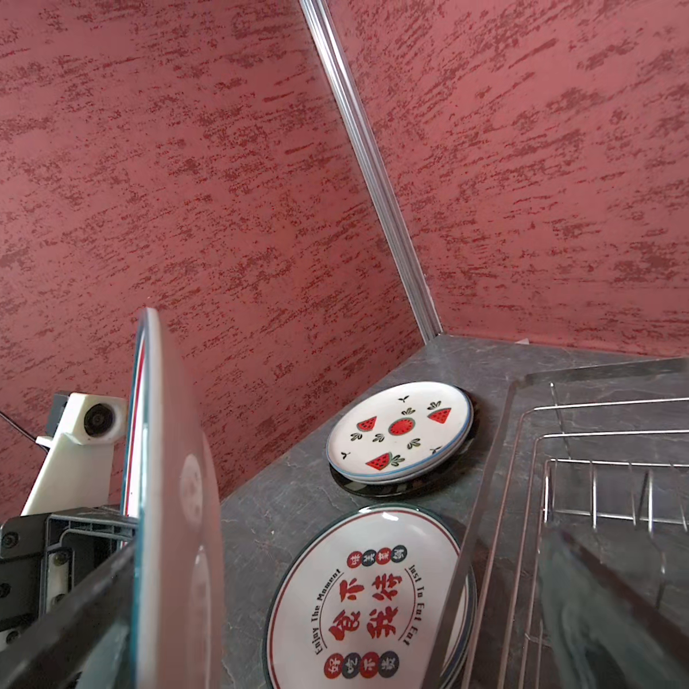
**I'd like to know the vertical offset, gripper frame, from my fingers' line to the white plate located at <355, 611>.
a. down by 286 mm
b. up by 286 mm**
a

**In the direction the fingers point, how far is the white plate located at <355, 611> ahead of the jaws?
a. 150 mm
b. 70 mm
c. 318 mm
d. 33 mm**
a

**Tell me the sideways distance I'd have to cover to line up with the white plate located at <355, 611>. Use millimeters.**
right by 14 mm

